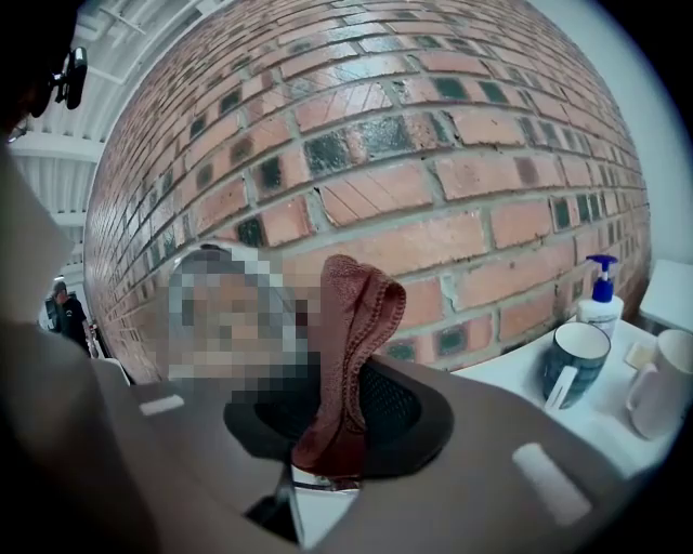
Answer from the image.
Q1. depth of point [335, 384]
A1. The depth of point [335, 384] is 0.093 meters.

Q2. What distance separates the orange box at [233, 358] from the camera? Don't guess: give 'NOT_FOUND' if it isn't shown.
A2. NOT_FOUND

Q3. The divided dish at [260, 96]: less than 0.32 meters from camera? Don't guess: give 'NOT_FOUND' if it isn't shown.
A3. NOT_FOUND

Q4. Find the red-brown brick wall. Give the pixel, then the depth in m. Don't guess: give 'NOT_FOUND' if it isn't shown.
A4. [412, 142], 0.140 meters

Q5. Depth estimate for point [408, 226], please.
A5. By my estimate, point [408, 226] is 0.158 meters from the camera.

